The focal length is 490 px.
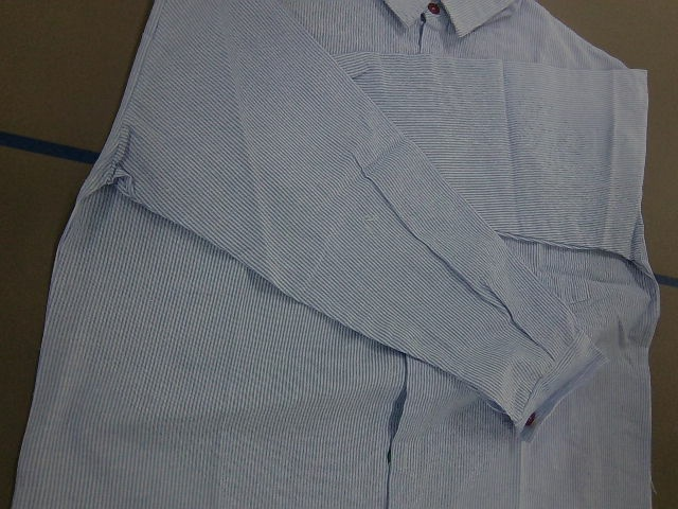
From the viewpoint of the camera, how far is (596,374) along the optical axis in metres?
0.48

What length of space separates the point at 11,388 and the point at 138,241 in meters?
0.13

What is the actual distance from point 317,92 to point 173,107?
0.12 meters

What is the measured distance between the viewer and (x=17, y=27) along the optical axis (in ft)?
1.17

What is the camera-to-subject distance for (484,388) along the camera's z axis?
0.40 m

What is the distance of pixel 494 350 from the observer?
16.93 inches

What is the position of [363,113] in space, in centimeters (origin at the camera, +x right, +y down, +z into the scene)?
(2.2, -12.7, 43.6)

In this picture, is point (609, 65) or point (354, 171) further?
point (609, 65)

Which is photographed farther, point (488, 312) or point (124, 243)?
point (488, 312)

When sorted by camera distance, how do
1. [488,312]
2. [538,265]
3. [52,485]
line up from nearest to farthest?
[52,485], [488,312], [538,265]

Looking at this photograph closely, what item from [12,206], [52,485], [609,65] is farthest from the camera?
[609,65]

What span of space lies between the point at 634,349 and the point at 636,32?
368 mm

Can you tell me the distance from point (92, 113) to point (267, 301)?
7.50 inches

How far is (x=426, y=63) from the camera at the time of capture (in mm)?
466

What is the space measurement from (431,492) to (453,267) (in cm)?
18.8

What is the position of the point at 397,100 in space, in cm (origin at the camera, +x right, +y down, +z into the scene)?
(5.3, -14.4, 45.1)

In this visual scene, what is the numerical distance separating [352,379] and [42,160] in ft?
0.91

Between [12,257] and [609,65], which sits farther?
[609,65]

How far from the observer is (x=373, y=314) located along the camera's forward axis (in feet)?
1.33

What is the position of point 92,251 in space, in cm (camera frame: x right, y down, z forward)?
(-17.6, -0.4, 35.1)

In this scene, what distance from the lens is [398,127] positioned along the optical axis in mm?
448

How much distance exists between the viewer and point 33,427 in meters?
0.32

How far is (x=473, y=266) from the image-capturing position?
439mm
